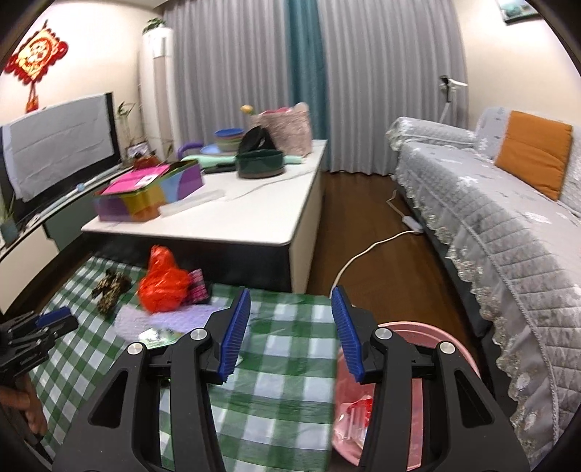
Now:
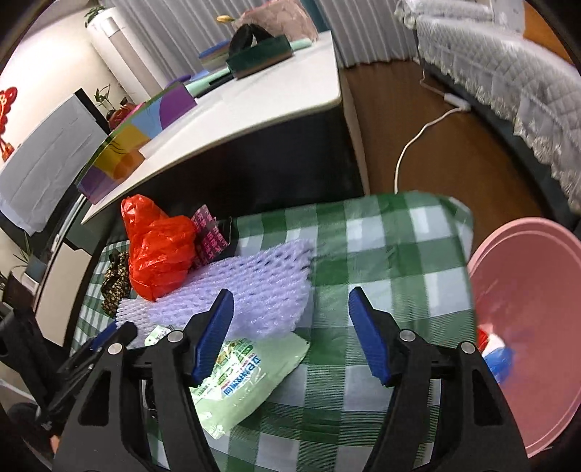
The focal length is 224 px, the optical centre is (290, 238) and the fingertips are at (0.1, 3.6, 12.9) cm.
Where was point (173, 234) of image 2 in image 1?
[179, 280]
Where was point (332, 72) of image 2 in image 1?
[297, 210]
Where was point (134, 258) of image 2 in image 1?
[151, 283]
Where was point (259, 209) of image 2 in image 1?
[229, 282]
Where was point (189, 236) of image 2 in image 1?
[187, 284]
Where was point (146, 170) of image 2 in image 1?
[161, 228]
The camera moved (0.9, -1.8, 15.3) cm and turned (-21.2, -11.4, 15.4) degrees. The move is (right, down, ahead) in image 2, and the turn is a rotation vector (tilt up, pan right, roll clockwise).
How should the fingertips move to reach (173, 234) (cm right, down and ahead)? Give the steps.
In image 1: (179, 280)
Lens distortion: large, but it has little effect on this depth
Corrected for the turn = (179, 280) rotated by (21.2, 11.4, -15.4) degrees = (234, 217)
Disparity in x = 234 - 173 = 61 px
Pixels from centre = 234 - 290 = -56 px
Depth = (focal length × move right - pixels from centre × move ahead) / disparity = (224 × 0.9 - (-56) × 15.3) / 61 = (201.6 - (-856.8)) / 61 = 1058.4 / 61 = 17.4 cm
Right of the camera ≈ -10.1 cm
Down from the camera ≈ -0.4 cm
Offset = (right, down, depth) - fingertips = (-10.1, -0.4, 17.4) - (0.1, 3.6, 12.9) = (-10.2, -4.0, 4.5) cm
Between the fingers? no
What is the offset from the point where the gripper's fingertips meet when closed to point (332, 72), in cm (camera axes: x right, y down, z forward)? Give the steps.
In image 1: (297, 210)
Lens distortion: too large to triangulate
Estimated depth ≈ 17.1 cm
Right of the camera ≈ 4.1 cm
Down from the camera ≈ -16.2 cm
Offset = (right, down, depth) - fingertips = (4.1, -16.2, 17.1) - (0.1, 3.6, 12.9) = (4.0, -19.8, 4.2) cm
Between the fingers? no
